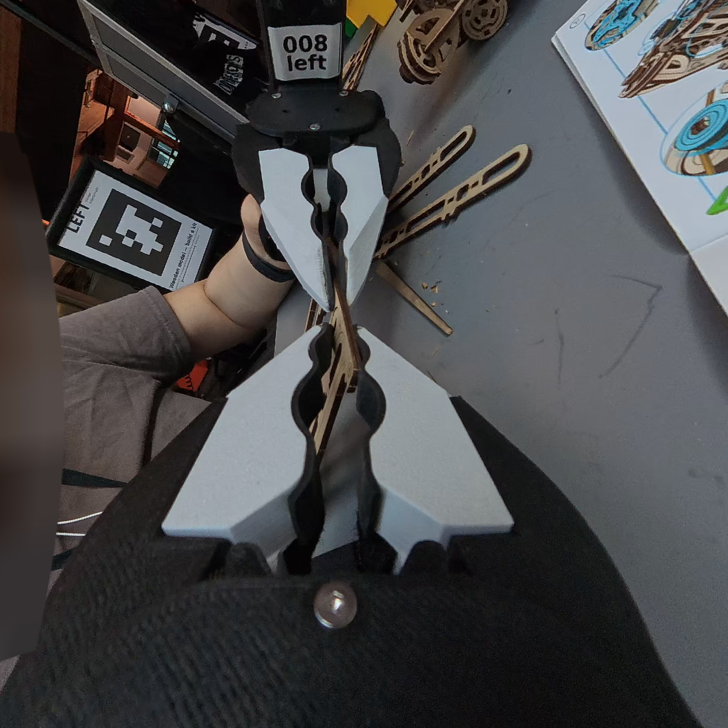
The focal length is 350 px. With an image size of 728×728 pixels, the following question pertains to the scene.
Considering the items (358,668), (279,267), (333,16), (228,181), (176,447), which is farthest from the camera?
(228,181)

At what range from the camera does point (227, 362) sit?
2.994m

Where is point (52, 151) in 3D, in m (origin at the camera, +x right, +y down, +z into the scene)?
(-4.057, -2.755, 4.273)

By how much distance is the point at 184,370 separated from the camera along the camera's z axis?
43.2 cm

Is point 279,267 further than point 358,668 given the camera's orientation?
Yes

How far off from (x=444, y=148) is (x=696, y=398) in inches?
7.88

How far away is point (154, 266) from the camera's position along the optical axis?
0.783 metres

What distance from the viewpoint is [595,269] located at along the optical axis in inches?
5.00

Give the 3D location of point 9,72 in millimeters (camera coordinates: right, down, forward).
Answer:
(-3946, -3235, 3598)

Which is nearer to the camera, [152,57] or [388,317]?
[388,317]

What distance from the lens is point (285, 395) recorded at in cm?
9.4

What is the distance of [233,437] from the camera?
0.081m

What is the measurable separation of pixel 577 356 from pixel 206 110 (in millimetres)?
851

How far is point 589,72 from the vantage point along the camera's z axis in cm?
15.2

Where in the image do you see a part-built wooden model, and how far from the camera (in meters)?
(446, 3), 0.221 meters

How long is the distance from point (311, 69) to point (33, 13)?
1.902m

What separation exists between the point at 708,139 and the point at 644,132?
0.021m

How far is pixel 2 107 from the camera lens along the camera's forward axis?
3.777 meters
